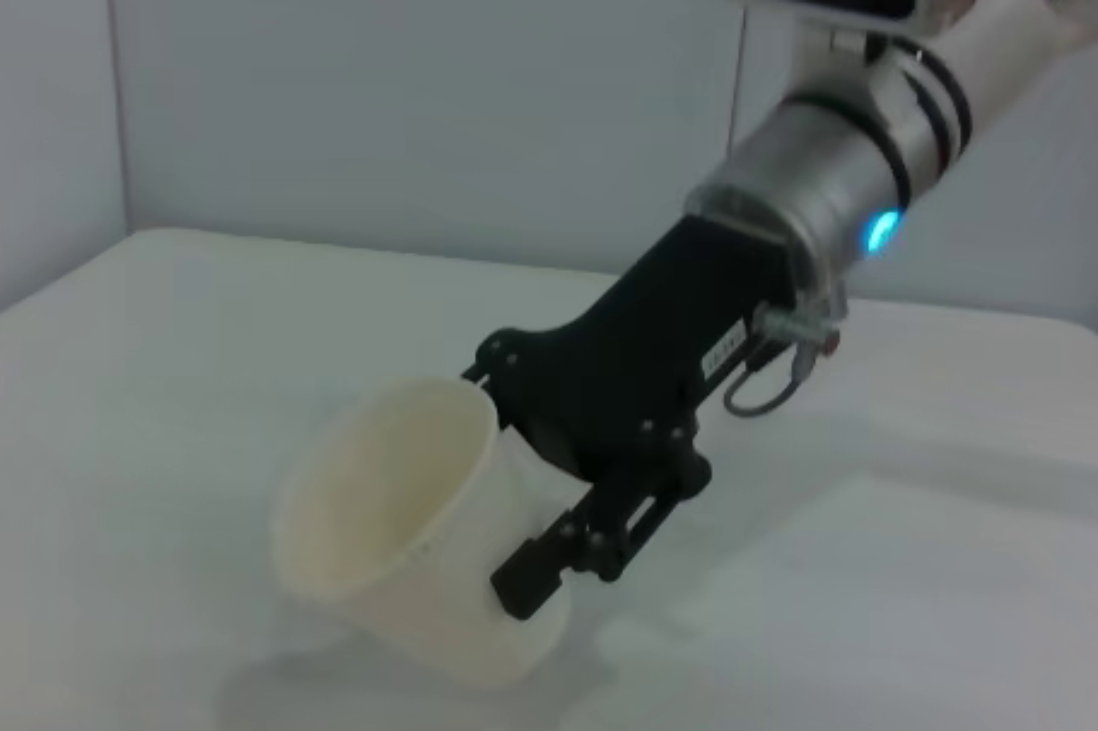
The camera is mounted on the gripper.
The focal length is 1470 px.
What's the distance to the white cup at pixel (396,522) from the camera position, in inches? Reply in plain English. From where the picture was taken, the white cup at pixel (396,522) is about 18.0 in away.
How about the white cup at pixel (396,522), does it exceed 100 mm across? Nope.
